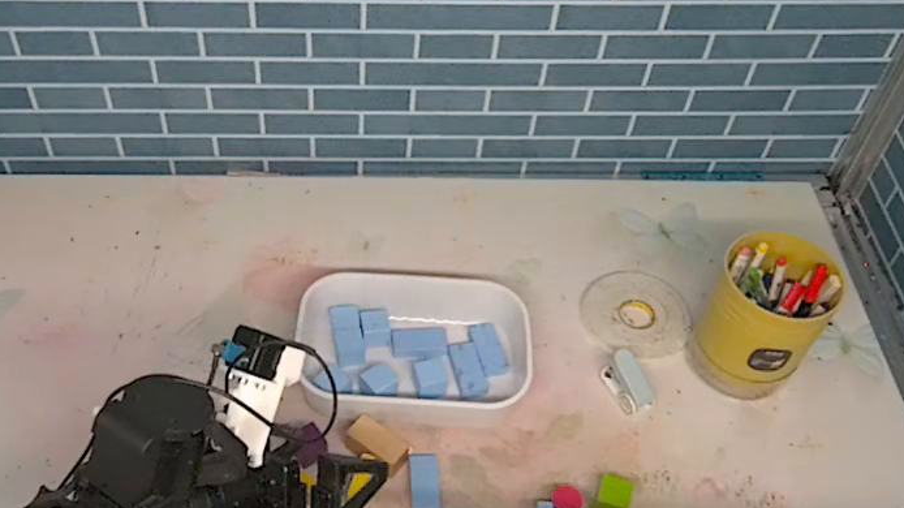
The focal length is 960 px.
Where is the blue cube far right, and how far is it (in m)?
(433, 377), 1.029 m
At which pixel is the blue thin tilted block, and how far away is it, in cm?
(470, 379), 103.4 cm
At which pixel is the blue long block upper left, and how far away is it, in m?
(490, 351), 1.058 m
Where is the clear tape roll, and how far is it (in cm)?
(642, 314), 110.0 cm
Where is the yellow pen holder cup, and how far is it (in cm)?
(774, 296), 99.9 cm
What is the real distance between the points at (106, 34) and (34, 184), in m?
0.253
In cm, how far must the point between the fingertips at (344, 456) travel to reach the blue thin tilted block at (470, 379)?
31.3
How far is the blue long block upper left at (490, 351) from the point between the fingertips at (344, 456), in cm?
34.8
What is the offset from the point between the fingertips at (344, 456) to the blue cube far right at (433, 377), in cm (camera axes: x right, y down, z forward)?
9.1, -3.0, 27.7
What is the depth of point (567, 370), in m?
1.058
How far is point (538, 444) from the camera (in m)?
1.002
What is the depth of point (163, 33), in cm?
109.8
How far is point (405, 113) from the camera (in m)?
1.186
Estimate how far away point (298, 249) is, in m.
1.168
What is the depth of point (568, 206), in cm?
122.6
